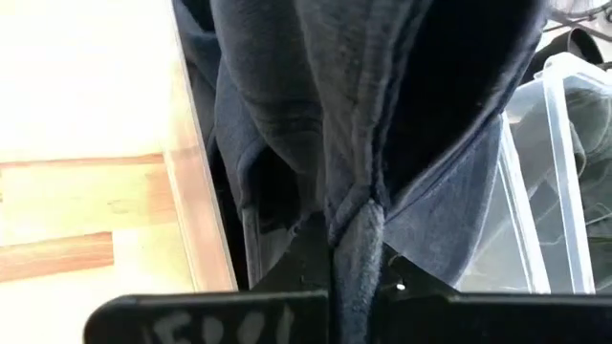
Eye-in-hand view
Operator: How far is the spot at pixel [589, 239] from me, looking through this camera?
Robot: approximately 31.5 cm
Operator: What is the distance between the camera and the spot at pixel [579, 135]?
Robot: approximately 28.8 cm
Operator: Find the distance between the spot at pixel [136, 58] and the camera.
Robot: approximately 23.9 cm
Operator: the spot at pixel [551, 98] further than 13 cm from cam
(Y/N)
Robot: Y
